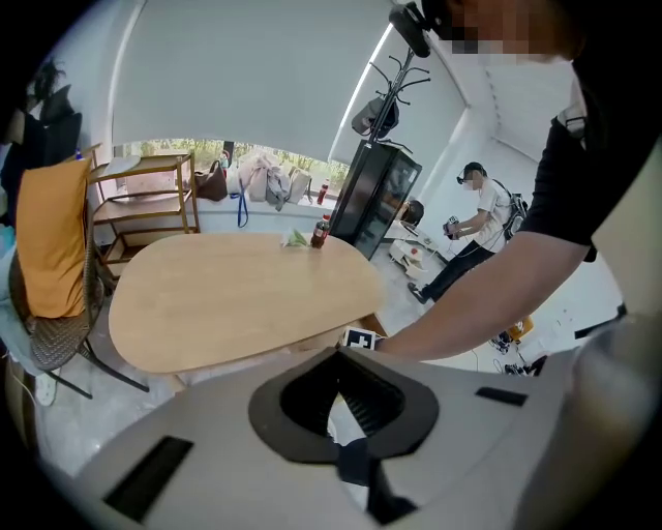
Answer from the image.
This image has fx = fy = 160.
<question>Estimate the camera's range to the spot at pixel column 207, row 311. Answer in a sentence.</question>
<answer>The range from the camera to the spot at pixel column 207, row 311 is 33.0cm.</answer>
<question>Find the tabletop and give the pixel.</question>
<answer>column 228, row 295</answer>
